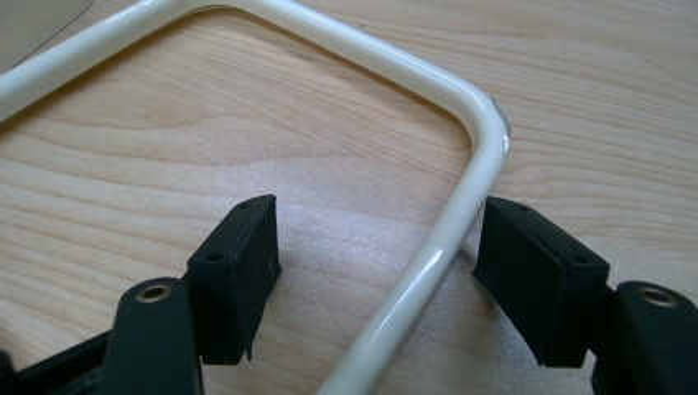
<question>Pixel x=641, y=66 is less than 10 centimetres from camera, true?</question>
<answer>no</answer>
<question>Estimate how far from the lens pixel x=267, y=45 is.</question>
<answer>15.8 centimetres</answer>
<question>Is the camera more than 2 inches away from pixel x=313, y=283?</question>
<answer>yes</answer>
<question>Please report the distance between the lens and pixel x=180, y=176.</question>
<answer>12.3 centimetres</answer>
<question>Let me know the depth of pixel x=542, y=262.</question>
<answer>6.8 centimetres</answer>
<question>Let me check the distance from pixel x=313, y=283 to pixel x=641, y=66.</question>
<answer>16.6 centimetres</answer>
